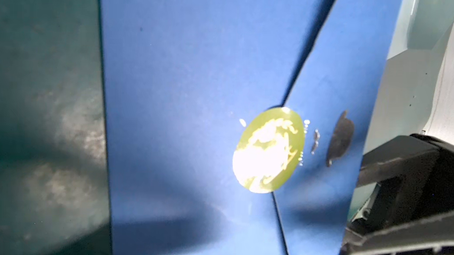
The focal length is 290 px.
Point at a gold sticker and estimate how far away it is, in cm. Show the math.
Pixel: (269, 150)
Edge pixels: (247, 188), (292, 110)
Apparent size = √((292 - 247)² + (188 - 110)²) = 90 px
Actual size ≈ 3.3 cm
Distance from the camera = focal length × actual size / apparent size = 290 × 3.3 / 90 = 10.6 cm
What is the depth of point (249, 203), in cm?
12.1
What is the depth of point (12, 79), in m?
0.060
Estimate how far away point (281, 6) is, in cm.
8.8
